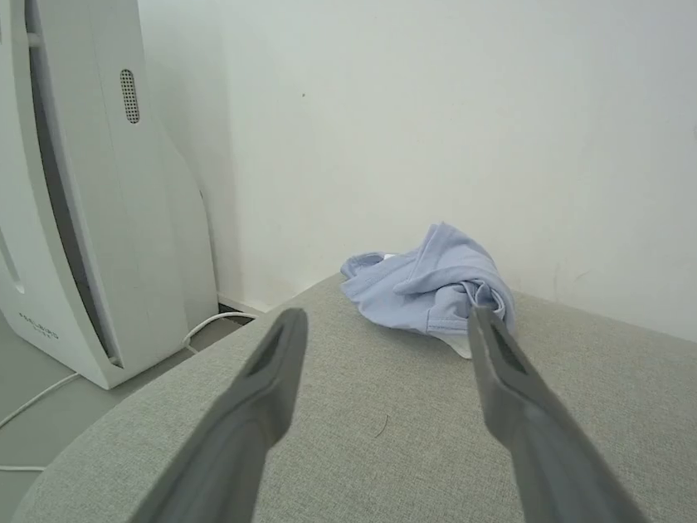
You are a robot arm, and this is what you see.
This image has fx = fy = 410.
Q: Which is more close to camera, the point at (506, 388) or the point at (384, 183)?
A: Between the point at (506, 388) and the point at (384, 183), the lens is nearest to the point at (506, 388).
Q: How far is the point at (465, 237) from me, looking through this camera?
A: The depth of the point at (465, 237) is 0.462 metres.
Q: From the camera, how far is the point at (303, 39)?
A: The photo places the point at (303, 39) at a depth of 0.766 metres.
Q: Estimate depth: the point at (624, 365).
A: Seen from the camera, the point at (624, 365) lies at a depth of 0.361 metres.
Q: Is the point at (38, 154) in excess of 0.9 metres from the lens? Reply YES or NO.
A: NO
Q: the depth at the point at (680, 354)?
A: Seen from the camera, the point at (680, 354) lies at a depth of 0.383 metres.
